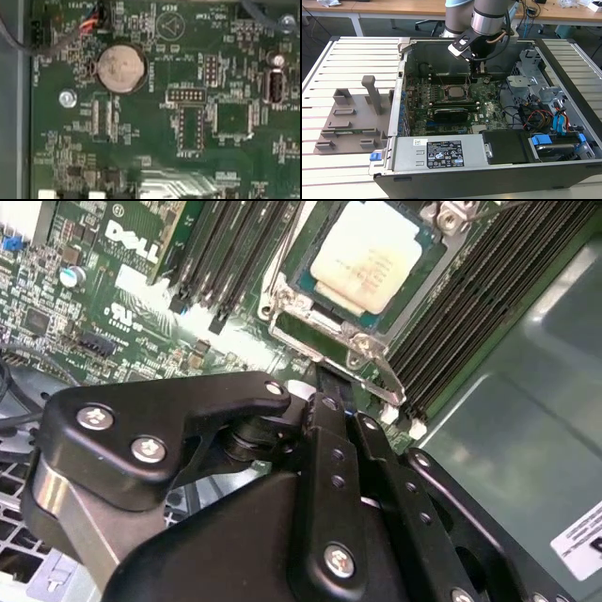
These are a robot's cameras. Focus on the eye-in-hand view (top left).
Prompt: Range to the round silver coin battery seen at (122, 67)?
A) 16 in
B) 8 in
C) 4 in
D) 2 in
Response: B

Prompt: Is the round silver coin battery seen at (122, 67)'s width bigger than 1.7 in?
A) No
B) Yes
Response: A

